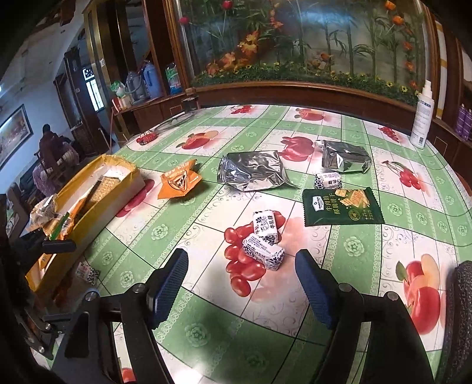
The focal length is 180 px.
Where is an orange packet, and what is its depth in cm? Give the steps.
Pixel: (178, 185)
Edge pixels: (158, 193), (197, 172)
Size in the image = sqrt((197 - 158)**2 + (193 - 172)**2) = 44 px
Real size ~ 5.8 cm
Distance = focal length * real size / size in the image = 180 * 5.8 / 44 = 23.7 cm
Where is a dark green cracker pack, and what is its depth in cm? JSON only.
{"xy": [342, 207], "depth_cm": 17.2}
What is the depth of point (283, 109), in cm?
43.3
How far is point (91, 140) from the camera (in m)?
2.530
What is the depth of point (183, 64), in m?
1.052
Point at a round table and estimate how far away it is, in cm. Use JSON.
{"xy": [206, 319], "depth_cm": 12.2}
